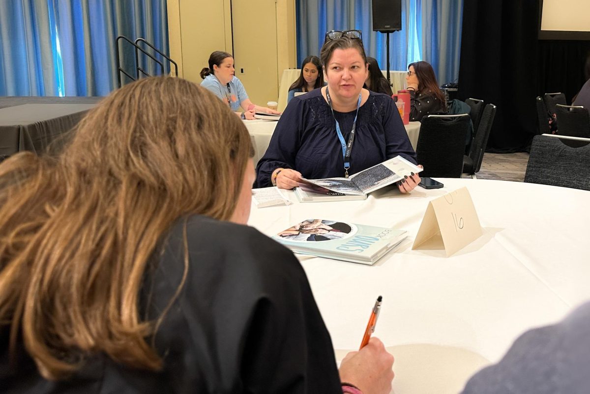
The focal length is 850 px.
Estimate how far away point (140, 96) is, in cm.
146.3
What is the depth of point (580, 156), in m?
2.593
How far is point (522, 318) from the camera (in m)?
1.728
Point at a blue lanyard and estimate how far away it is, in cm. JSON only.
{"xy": [341, 137], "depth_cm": 269.2}
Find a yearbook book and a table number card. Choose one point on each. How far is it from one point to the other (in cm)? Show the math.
Yearbook book: pixel (341, 240), depth ~ 199.8 cm
Table number card: pixel (449, 222), depth ~ 198.2 cm
Offset across the image ~ 25.5 cm
Depth offset = 199.8 - 198.2 = 1.6 cm
Total distance = sqrt(offset across the image**2 + depth offset**2) = sqrt(25.5**2 + 1.6**2) = 25.6 cm
